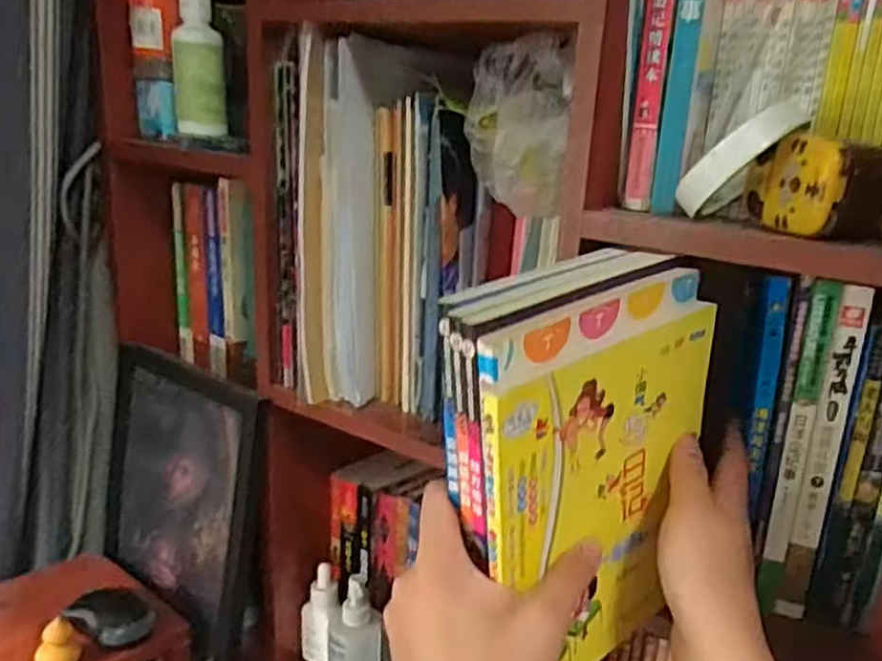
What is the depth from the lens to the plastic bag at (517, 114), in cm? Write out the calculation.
Edges: (538, 31), (518, 217)
Actual size parallel to the image plane ≈ 12.8 cm
Size in pixels = √((538 - 518)² + (217 - 31)²) = 187 px
Focal length ≈ 740 px
Depth = focal length × actual size / size in pixels = 740 × 12.8 / 187 = 50.7 cm
